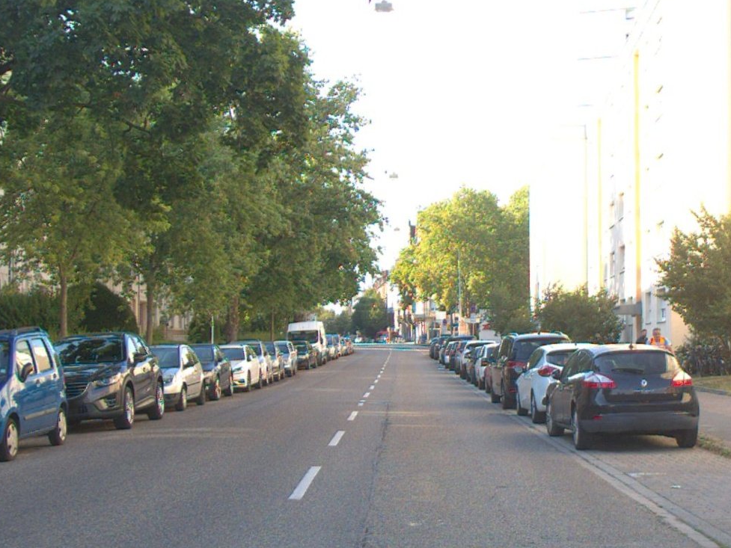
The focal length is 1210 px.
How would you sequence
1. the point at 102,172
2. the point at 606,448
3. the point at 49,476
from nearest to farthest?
the point at 49,476, the point at 606,448, the point at 102,172

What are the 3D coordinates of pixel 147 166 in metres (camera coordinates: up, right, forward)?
(2.35, -5.02, 28.26)

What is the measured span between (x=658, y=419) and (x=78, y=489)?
8300 mm

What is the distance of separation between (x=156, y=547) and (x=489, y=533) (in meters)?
2.66

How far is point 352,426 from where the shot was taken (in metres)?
22.1

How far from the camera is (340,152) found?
236 feet

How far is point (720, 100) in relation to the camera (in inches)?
1916

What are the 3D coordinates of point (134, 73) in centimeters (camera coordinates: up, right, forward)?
(296, -357, 1913)

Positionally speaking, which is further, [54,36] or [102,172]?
[102,172]

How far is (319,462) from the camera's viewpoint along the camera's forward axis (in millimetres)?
15380

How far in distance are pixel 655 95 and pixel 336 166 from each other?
23055 mm

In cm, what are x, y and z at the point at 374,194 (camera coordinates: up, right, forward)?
(457, 55, 7352)

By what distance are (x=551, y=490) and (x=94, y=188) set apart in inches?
975

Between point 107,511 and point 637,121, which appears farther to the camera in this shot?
point 637,121

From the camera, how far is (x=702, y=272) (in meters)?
34.5

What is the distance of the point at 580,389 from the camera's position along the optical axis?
17399mm

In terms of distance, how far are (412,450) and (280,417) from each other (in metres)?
7.29

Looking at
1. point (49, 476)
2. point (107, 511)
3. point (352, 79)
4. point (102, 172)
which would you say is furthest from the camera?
point (352, 79)

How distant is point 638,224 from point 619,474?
46742 millimetres

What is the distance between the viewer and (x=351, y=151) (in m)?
77.6

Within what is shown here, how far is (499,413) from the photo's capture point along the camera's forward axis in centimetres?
2676

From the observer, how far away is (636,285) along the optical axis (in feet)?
194

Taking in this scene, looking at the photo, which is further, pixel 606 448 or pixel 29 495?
pixel 606 448
